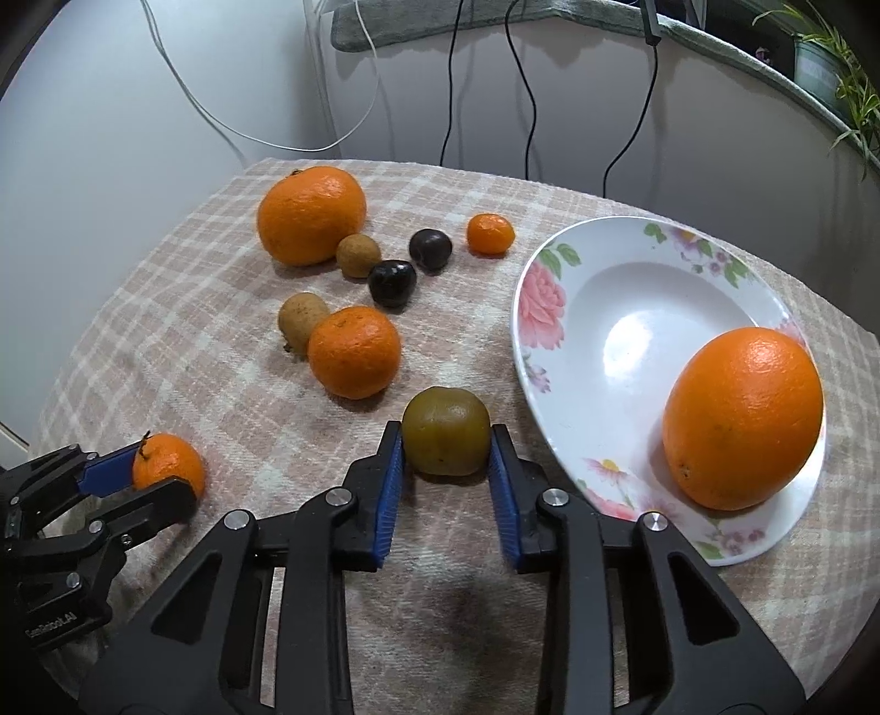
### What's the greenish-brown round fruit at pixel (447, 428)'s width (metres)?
0.030 metres

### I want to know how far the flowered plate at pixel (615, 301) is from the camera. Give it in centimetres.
15.7 centimetres

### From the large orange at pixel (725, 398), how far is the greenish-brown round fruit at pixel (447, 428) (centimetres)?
9.0 centimetres

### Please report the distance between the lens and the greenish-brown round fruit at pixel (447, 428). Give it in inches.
4.2 inches

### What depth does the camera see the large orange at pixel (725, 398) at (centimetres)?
7.4 centimetres

